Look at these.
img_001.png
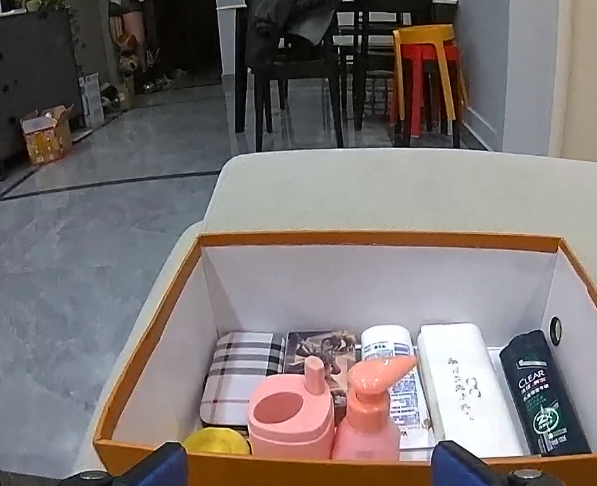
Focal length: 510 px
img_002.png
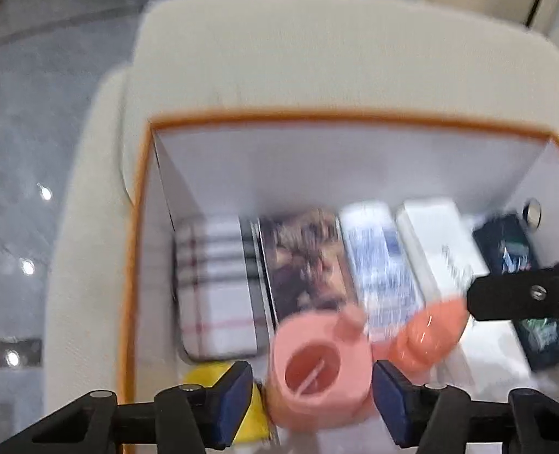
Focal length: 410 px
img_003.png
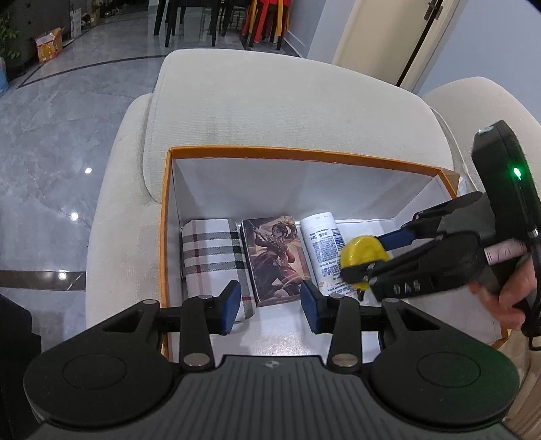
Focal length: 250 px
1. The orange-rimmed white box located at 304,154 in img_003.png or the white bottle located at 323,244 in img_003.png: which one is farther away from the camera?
The white bottle
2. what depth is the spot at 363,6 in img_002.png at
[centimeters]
44.0 centimetres
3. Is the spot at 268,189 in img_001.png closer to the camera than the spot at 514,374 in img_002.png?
No
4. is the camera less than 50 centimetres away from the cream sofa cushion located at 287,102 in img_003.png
Yes
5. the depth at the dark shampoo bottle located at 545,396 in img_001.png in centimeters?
33.6 centimetres
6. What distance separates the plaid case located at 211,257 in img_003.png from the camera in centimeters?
22.6 centimetres
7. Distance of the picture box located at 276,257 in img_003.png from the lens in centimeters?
24.0 centimetres
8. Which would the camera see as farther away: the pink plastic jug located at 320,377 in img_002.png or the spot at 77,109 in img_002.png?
The spot at 77,109 in img_002.png
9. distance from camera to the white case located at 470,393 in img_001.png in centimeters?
35.2 centimetres
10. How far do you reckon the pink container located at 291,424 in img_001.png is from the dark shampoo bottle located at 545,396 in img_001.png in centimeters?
19.9 centimetres
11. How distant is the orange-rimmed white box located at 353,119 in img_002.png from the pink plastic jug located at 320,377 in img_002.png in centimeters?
15.2 centimetres
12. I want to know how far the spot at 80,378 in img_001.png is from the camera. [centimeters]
108.9 centimetres
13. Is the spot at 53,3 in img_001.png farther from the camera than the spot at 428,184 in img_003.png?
Yes
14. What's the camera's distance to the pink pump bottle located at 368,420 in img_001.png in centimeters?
26.5 centimetres
